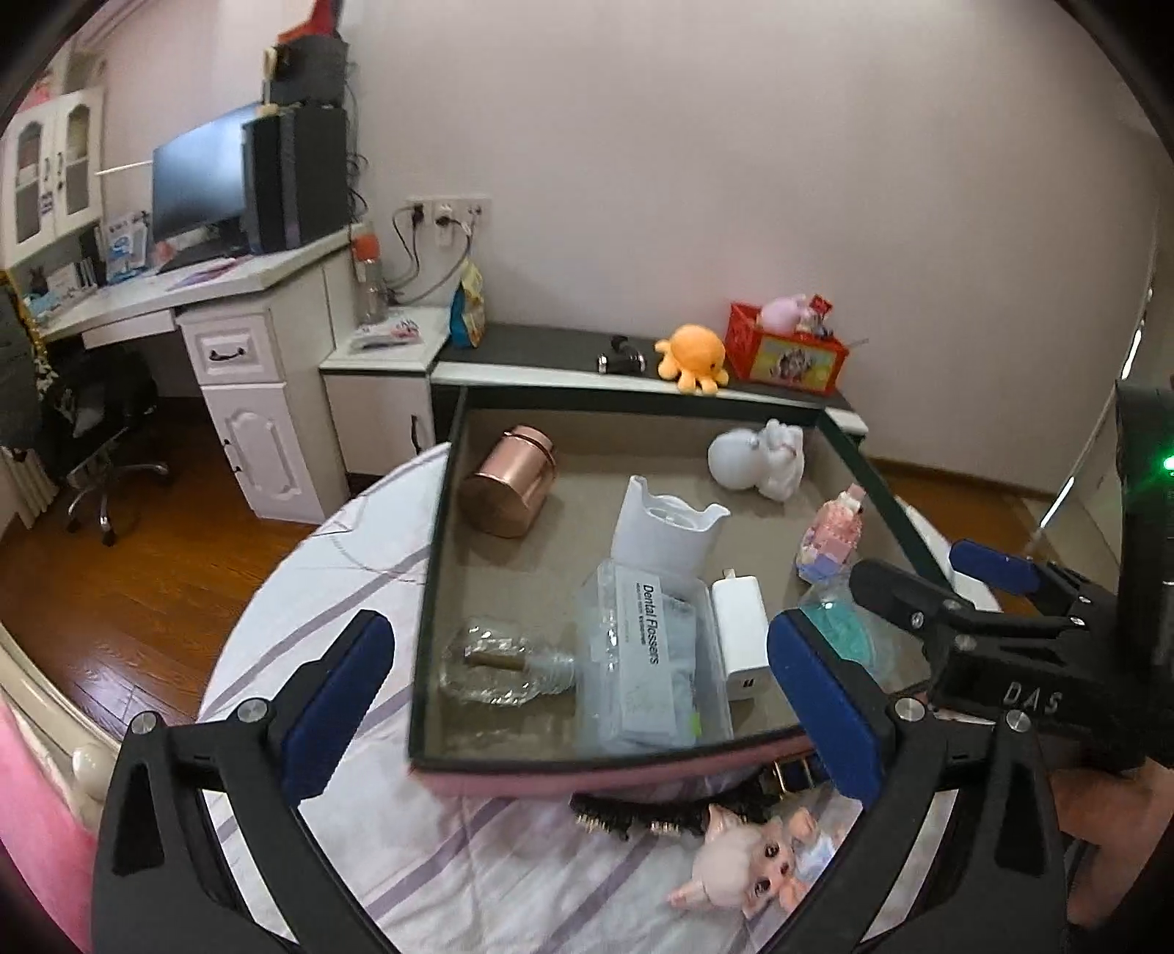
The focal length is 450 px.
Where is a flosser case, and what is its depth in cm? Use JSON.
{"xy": [646, 660], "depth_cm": 17.3}
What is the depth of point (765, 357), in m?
1.12
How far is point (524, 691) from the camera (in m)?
0.17
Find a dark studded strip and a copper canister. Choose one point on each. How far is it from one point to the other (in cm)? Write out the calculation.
Dark studded strip: pixel (646, 815), depth ~ 14.7 cm
Copper canister: pixel (509, 478), depth ~ 24.0 cm
Gap in the image plane ~ 15.4 cm
Depth gap = 24.0 - 14.7 = 9.3 cm
Straight-line distance = sqrt(gap in the image plane**2 + depth gap**2) = sqrt(15.4**2 + 9.3**2) = 18.0 cm
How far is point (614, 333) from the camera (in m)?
1.31
